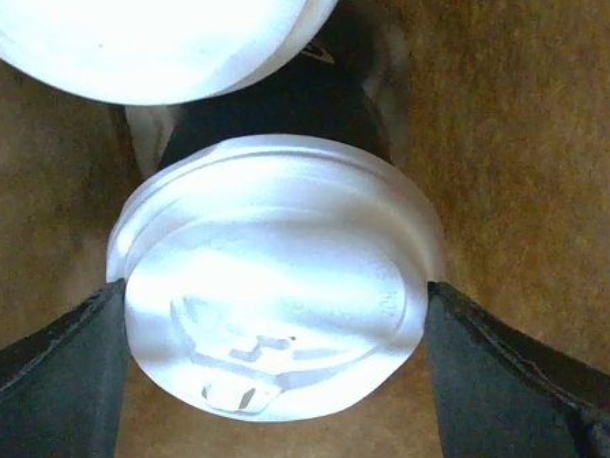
> Let's figure out how wide the white lid located at (278, 256) is.
Approximately 8.0 cm.
> the depth at the white lid located at (278, 256)?
Approximately 13.6 cm.
